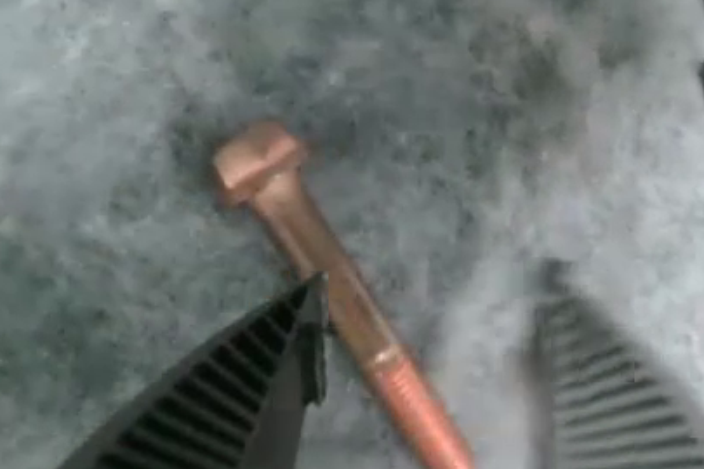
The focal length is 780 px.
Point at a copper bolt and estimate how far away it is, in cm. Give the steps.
Position in the image: (258, 162)
Edges: (244, 134), (426, 468)
Span in pixels = √((426 − 244)² + (468 − 134)²) = 380 px
Physical span ≈ 6.7 cm
Depth = focal length × physical span ÷ span in pixels = 780 × 6.7 ÷ 380 = 13.8 cm
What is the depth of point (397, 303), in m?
0.146
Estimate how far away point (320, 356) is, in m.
0.118
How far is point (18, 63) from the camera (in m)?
0.133
